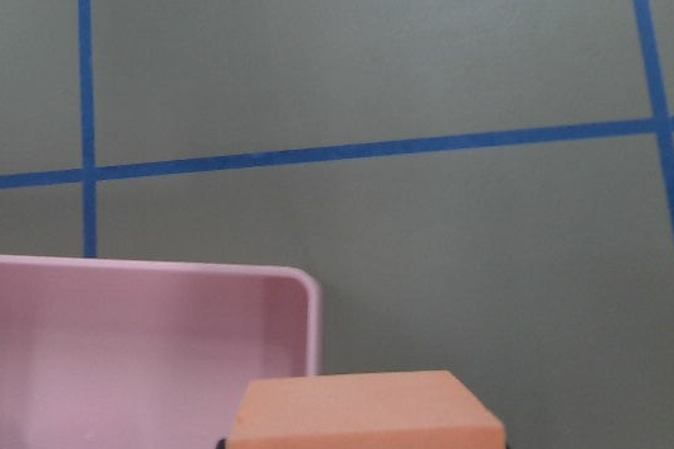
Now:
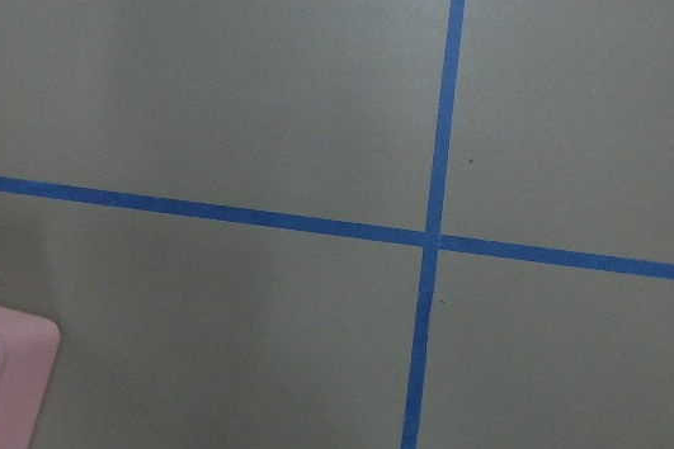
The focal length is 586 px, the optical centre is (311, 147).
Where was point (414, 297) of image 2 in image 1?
[659, 183]
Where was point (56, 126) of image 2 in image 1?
[263, 98]
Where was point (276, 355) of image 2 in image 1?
[532, 268]
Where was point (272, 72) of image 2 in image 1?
[456, 0]
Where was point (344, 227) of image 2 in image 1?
[568, 131]
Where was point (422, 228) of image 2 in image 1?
[648, 115]
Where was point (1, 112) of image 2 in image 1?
[210, 97]
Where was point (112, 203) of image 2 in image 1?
[334, 157]
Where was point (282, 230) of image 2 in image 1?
[506, 147]
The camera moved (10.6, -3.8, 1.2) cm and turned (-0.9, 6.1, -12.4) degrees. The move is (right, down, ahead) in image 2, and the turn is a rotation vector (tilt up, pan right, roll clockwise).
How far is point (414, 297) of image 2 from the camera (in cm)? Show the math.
Same point in image 1: (659, 183)
Lens distortion: small
Without the rotation = (659, 183) rotated by (0.9, -6.1, 12.4) degrees = (566, 235)
Disparity in x = 566 - 414 = 152 px
Pixels from centre = 566 - 311 = 255 px
Depth = (focal length × move right - pixels from centre × move ahead) / disparity = (586 × 10.6 - 255 × 1.2) / 152 = (6211.6 - 306) / 152 = 5905.6 / 152 = 38.9 cm
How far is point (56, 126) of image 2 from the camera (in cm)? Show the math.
Same point in image 1: (263, 98)
Lens distortion: small
Without the rotation = (263, 98) rotated by (0.9, -6.1, 12.4) degrees = (213, 72)
Disparity in x = 213 - 56 = 157 px
Pixels from centre = 213 - 311 = -98 px
Depth = (focal length × move right - pixels from centre × move ahead) / disparity = (586 × 10.6 - (-98) × 1.2) / 157 = (6211.6 - (-117.6)) / 157 = 6329.2 / 157 = 40.3 cm
